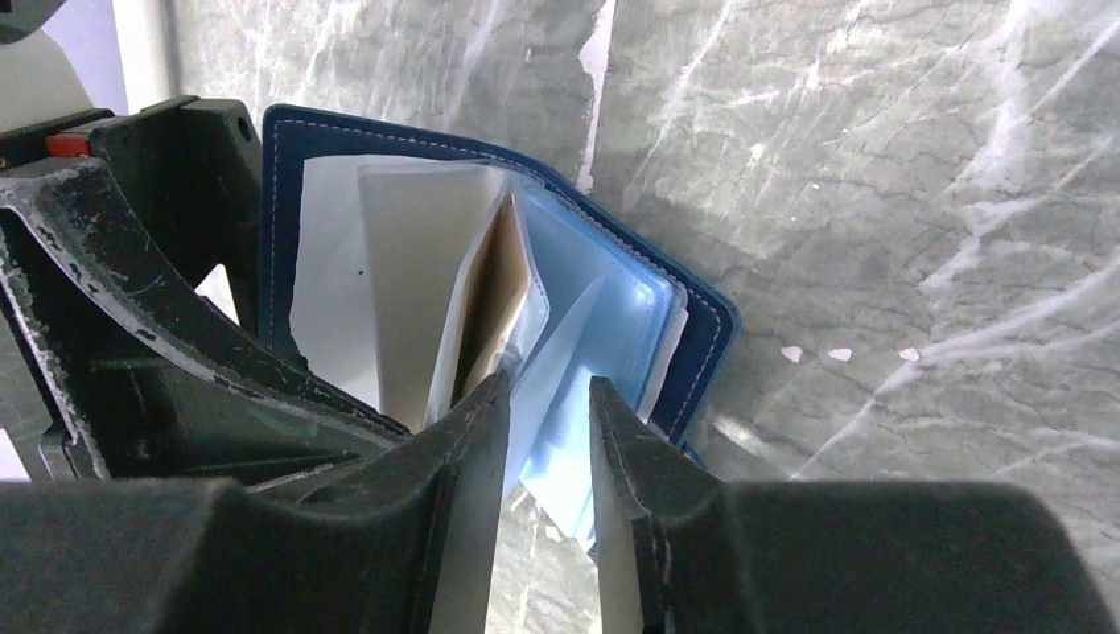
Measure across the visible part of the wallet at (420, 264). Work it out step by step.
Actual size ≈ 13.2 cm
Endpoints: (262, 165), (685, 431)
Size in the image = √((685 − 262)² + (431 − 165)²) = 500 px
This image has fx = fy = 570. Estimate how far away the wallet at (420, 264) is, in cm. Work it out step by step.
Distance = focal length × actual size / size in the image = 570 × 13.2 / 500 = 15.0 cm
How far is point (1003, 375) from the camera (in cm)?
10.4
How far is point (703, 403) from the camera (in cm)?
14.5
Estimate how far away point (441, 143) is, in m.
0.163
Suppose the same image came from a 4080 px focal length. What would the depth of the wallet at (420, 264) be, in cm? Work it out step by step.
Distance = focal length × actual size / size in the image = 4080 × 13.2 / 500 = 107.7 cm
